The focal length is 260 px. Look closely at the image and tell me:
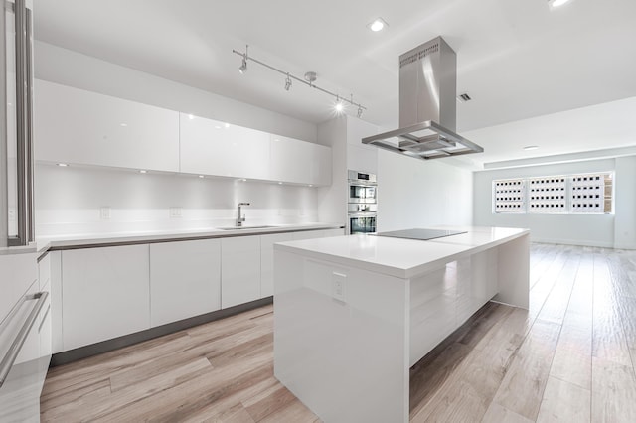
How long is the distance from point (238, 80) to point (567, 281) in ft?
17.0

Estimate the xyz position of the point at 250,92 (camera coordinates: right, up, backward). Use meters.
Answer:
(-0.79, 1.39, -3.03)

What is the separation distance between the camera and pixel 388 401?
1081mm

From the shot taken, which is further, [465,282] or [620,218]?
[620,218]

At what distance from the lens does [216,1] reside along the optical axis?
1708 mm

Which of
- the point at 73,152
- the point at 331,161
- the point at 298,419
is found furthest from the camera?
the point at 331,161

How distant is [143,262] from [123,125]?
1.18 m

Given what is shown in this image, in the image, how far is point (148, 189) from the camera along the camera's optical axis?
2609 millimetres

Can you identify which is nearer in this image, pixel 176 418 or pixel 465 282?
pixel 176 418

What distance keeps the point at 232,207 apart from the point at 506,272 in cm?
326

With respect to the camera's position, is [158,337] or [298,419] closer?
[298,419]

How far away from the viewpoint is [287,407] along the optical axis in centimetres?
143

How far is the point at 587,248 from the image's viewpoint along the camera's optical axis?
6734mm

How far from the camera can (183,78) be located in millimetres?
2713

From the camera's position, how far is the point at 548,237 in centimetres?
774

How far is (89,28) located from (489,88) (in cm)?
378

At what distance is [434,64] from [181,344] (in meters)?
3.08

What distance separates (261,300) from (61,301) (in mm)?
1637

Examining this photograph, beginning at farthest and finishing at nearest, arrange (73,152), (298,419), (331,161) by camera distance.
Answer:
1. (331,161)
2. (73,152)
3. (298,419)

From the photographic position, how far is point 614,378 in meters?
1.62

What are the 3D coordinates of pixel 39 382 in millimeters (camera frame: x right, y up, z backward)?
(-1151, -708, -1066)

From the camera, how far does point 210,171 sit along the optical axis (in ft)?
8.89

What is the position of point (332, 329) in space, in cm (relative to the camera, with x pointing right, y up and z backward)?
(7, -60, -131)
